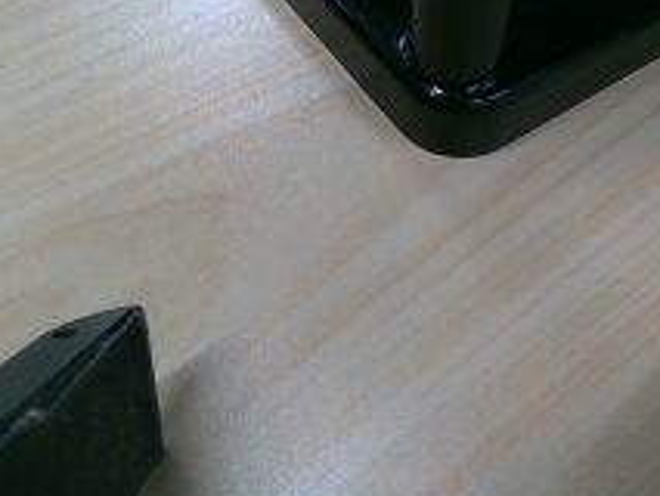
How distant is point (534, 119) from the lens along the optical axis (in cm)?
11.9

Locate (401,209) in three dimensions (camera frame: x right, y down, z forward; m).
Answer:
(0.012, -0.007, 0.115)

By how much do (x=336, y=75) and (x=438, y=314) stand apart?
53mm

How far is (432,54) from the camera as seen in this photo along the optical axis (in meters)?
0.11

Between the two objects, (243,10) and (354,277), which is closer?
(354,277)

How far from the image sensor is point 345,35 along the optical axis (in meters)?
0.13

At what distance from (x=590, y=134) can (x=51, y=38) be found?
0.350 feet

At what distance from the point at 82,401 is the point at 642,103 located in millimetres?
107

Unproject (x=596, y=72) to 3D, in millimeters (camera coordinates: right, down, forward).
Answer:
(49, -32, 120)

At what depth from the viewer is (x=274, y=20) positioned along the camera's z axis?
141mm

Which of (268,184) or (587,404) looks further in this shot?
(268,184)

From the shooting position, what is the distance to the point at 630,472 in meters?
0.09

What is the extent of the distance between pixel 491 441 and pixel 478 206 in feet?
0.13

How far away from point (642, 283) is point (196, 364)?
72mm

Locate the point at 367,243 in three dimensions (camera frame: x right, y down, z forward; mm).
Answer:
(6, -1, 113)

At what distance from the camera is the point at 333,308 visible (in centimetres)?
10.7

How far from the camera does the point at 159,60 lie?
138 millimetres

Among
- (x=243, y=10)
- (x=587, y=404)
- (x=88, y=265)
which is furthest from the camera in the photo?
(x=243, y=10)

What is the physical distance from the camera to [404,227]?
113mm

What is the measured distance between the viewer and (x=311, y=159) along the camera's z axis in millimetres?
122

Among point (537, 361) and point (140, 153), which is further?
point (140, 153)

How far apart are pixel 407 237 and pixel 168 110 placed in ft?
0.17

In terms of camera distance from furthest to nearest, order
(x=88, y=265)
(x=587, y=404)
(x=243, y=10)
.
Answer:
(x=243, y=10) → (x=88, y=265) → (x=587, y=404)
